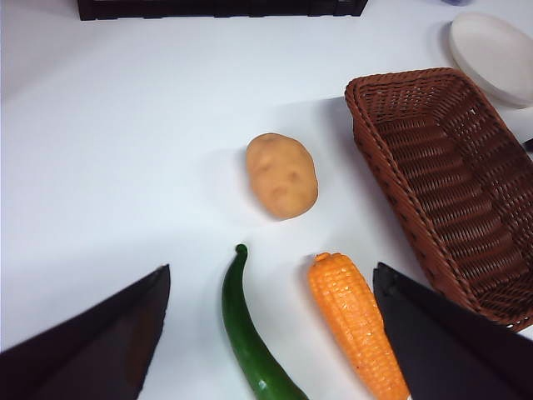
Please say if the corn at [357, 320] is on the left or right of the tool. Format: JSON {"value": "right"}
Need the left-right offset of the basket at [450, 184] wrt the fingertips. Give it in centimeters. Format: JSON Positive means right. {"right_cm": 20.9}
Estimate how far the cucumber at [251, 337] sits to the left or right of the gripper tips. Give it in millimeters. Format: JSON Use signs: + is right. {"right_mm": -17}
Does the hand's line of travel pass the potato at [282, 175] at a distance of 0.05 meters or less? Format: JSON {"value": true}
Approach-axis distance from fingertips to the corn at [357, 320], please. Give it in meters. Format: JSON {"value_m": 0.135}
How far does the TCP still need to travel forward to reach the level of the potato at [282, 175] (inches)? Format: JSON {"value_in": 8.6}
